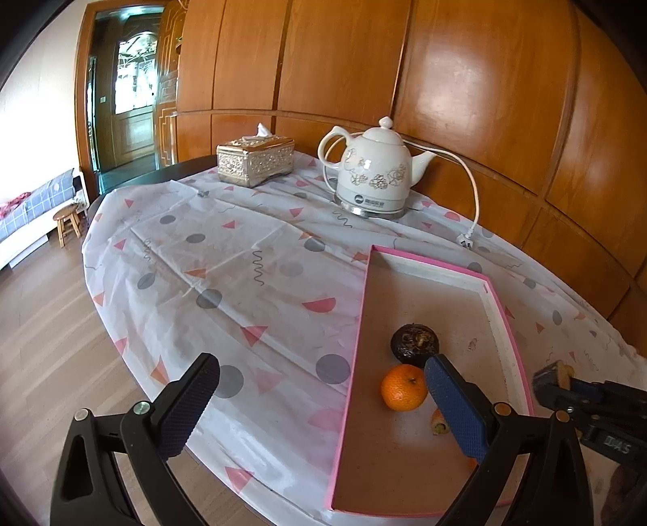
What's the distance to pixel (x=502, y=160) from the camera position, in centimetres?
roughly 37.2 cm
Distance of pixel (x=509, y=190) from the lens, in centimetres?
roughly 39.6 cm
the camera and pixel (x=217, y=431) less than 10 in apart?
yes
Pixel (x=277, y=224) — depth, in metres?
roughly 0.380 m
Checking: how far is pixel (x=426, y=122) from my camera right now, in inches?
roughly 17.0 in
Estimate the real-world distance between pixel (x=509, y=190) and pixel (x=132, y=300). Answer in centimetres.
roughly 68.9 cm
